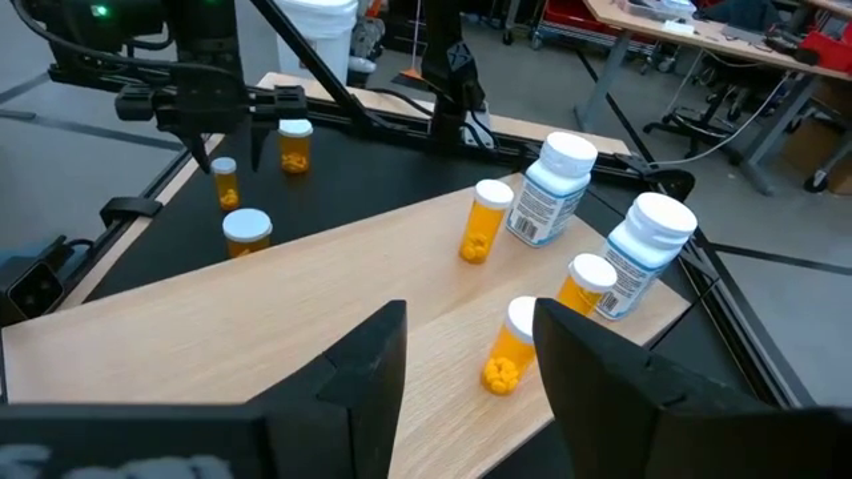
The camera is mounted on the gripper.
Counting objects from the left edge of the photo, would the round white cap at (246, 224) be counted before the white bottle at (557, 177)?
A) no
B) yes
B
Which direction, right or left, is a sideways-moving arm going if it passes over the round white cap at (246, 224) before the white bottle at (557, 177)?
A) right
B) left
A
